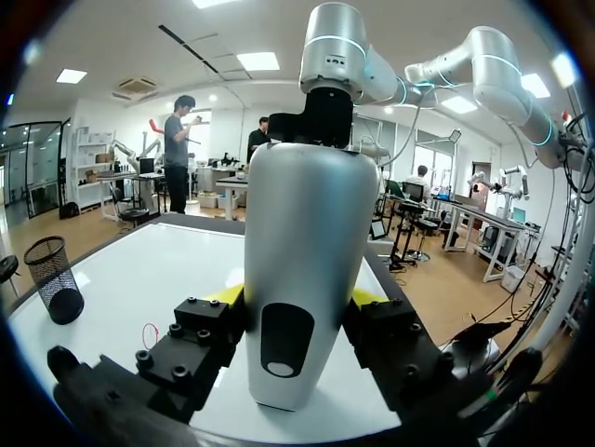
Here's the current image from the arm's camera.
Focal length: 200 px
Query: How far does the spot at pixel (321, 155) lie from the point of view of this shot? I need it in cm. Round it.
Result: 7 cm
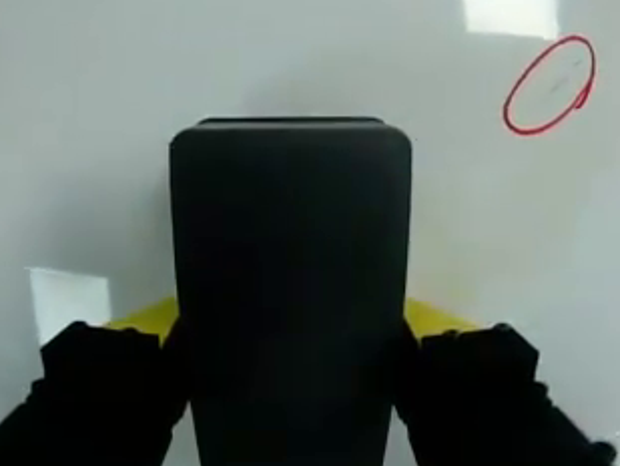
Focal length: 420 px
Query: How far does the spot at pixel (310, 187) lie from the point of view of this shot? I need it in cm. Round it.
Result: 8 cm
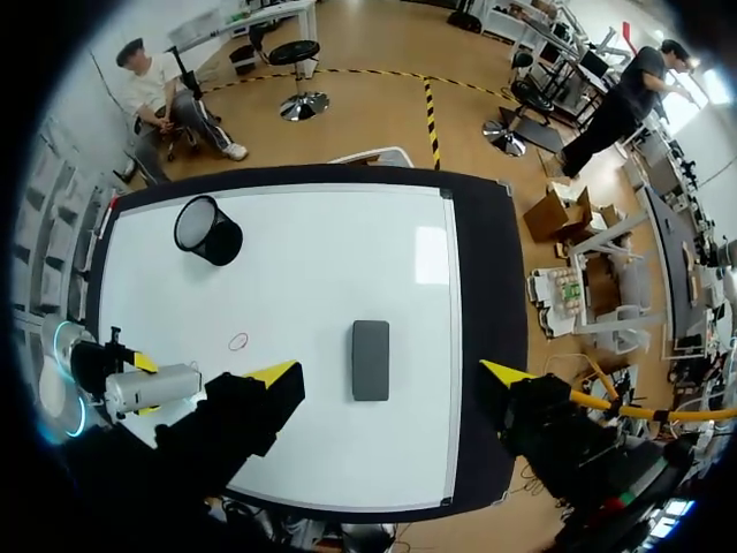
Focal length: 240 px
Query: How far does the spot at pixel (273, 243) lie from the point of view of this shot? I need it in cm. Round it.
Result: 37 cm
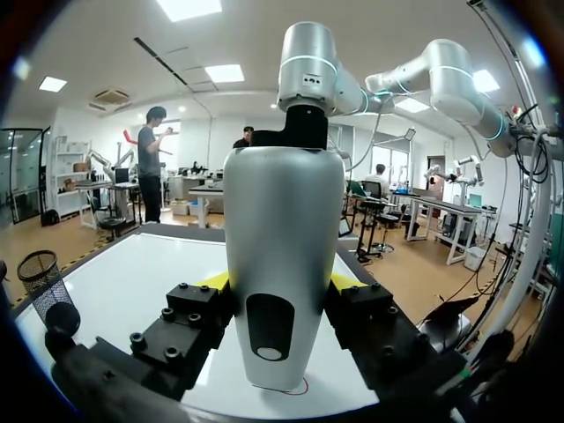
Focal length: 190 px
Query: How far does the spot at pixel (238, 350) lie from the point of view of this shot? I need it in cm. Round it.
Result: 16 cm
